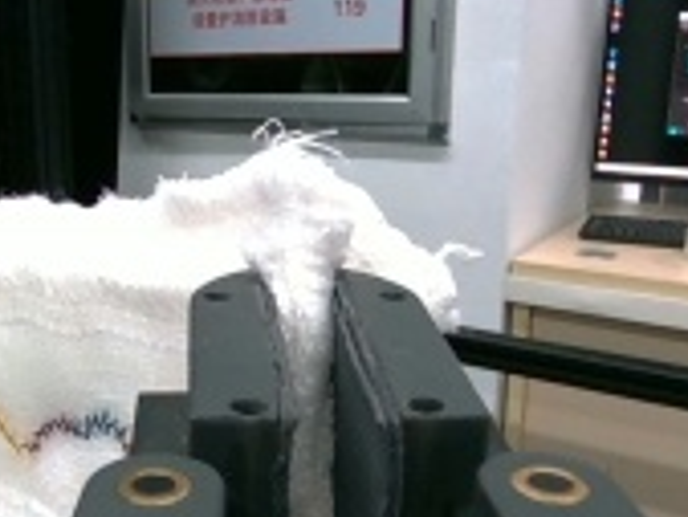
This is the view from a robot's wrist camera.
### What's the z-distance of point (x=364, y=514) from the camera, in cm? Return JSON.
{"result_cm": 8.5}

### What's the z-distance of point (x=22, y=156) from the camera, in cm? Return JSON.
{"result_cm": 142.0}

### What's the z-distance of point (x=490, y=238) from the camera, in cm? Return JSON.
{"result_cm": 139.7}

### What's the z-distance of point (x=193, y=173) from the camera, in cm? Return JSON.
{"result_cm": 160.8}

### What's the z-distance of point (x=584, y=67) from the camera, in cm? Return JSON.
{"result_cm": 160.1}

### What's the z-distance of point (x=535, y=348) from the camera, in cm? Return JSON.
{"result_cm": 106.6}

